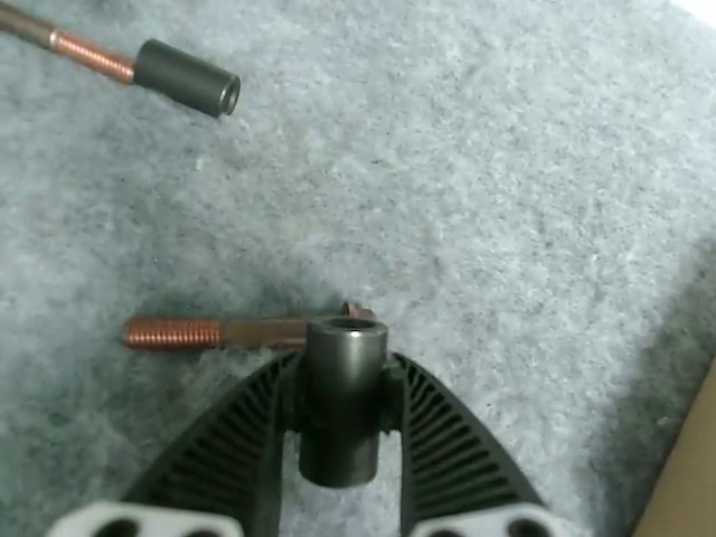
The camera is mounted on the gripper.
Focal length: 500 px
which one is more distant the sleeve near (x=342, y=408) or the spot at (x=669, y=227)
The more distant is the spot at (x=669, y=227).
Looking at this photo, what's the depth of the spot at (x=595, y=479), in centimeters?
16.7 cm, roughly.
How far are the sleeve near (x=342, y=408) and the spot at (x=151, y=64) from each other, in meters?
Best guess: 0.143 m.
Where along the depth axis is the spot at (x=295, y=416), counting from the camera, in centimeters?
Approximately 11.4 cm.
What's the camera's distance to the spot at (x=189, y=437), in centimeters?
Around 8.9 cm.
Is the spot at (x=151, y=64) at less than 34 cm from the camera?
Yes.
